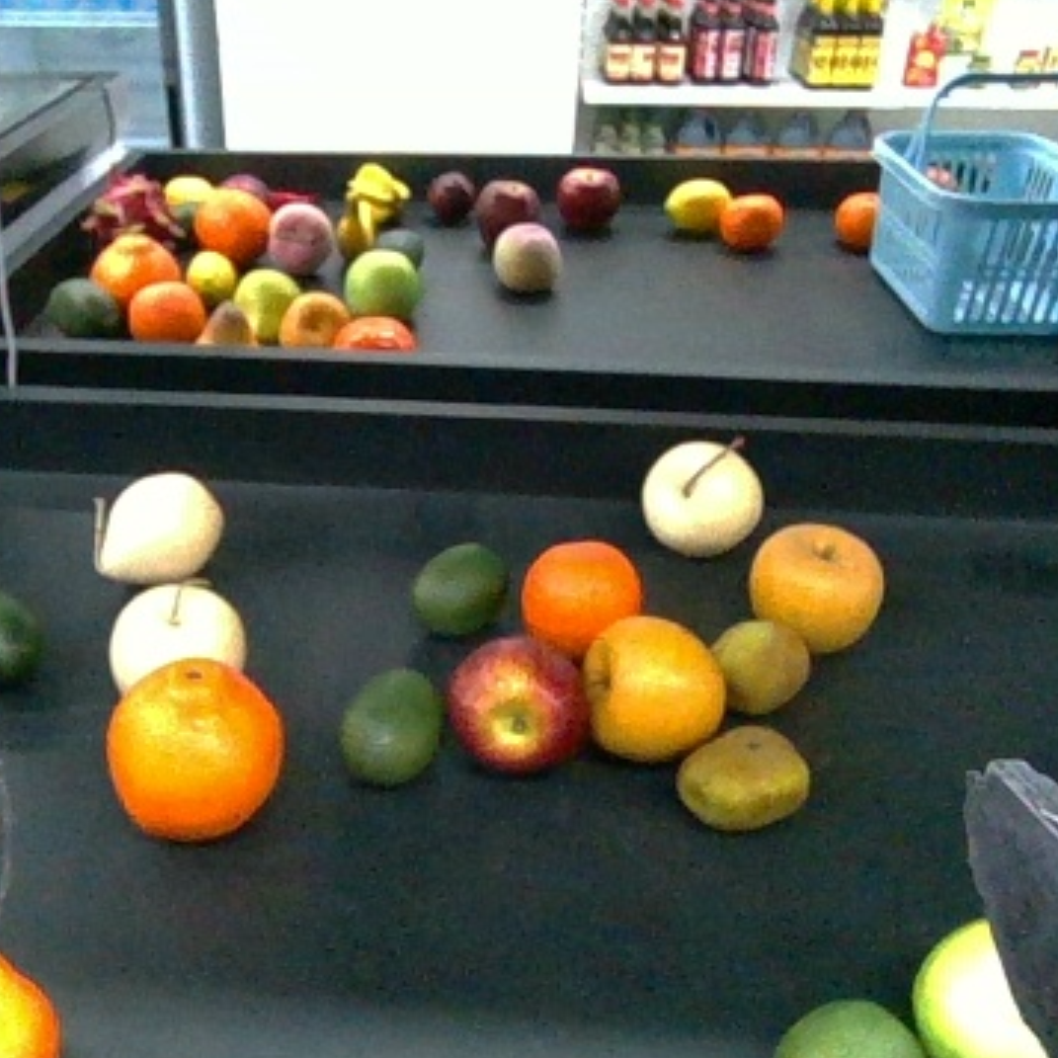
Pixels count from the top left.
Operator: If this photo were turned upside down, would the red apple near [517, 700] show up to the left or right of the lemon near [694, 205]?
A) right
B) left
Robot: A
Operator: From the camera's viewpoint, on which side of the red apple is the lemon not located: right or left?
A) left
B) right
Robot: A
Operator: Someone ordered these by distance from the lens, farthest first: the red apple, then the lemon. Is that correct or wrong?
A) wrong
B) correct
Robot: A
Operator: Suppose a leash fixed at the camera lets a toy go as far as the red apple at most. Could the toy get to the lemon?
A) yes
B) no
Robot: B
